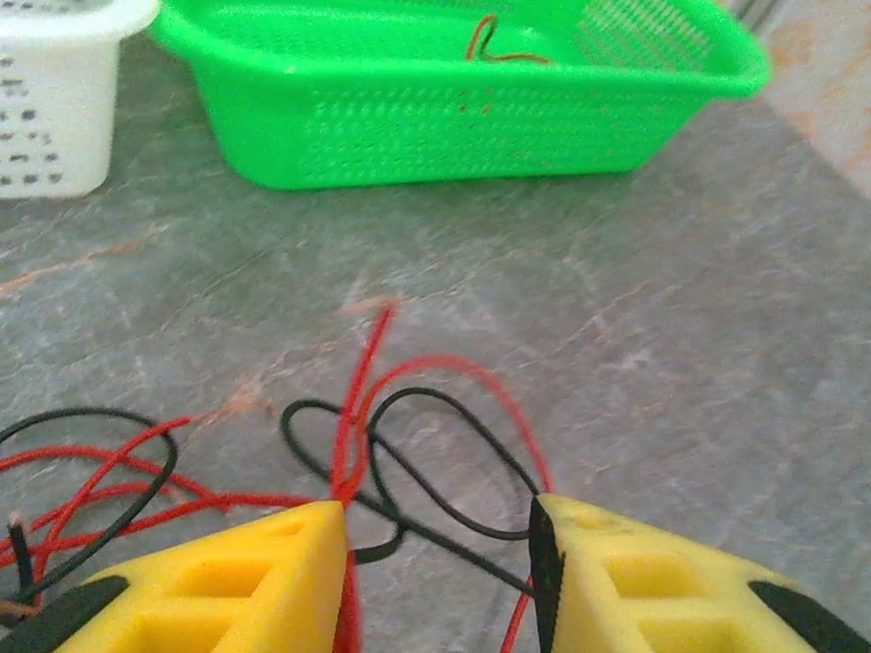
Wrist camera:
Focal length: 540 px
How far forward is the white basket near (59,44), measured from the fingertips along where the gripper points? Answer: Approx. 0.124 meters
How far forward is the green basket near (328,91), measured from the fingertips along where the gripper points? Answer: Approx. 0.176 meters
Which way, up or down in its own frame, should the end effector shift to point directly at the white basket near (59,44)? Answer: Up
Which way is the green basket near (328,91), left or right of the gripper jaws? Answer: Left
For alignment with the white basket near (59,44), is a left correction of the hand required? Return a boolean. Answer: True
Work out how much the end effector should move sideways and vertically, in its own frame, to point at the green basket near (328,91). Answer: Left: 0.046 meters, then up: 0.064 meters
